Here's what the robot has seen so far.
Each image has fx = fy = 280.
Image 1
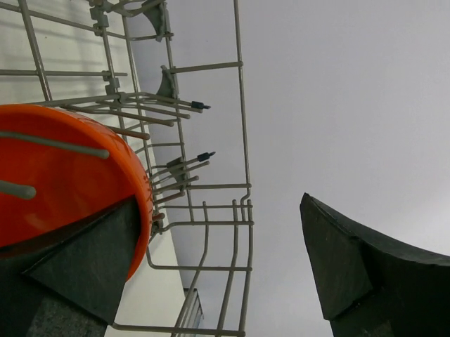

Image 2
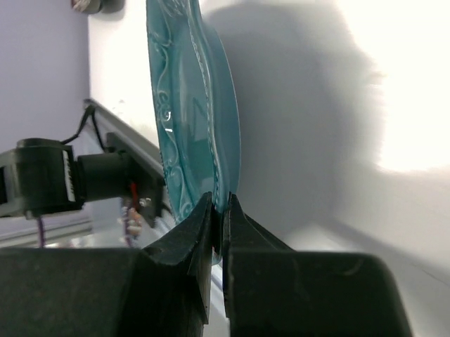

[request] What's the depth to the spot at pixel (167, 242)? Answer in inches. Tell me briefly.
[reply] The depth is 3.3 inches.
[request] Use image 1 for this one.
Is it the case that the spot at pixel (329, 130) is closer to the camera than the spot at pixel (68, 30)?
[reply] no
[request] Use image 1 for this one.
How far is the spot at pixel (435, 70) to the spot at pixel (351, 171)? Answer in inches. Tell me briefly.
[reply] Around 7.3 inches, point to point.
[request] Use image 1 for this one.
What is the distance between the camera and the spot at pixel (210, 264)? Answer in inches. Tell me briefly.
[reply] 22.7 inches from the camera.
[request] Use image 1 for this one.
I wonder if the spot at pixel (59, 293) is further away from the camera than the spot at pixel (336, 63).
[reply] no
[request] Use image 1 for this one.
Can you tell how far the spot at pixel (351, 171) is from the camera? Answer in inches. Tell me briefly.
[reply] The depth is 18.1 inches.
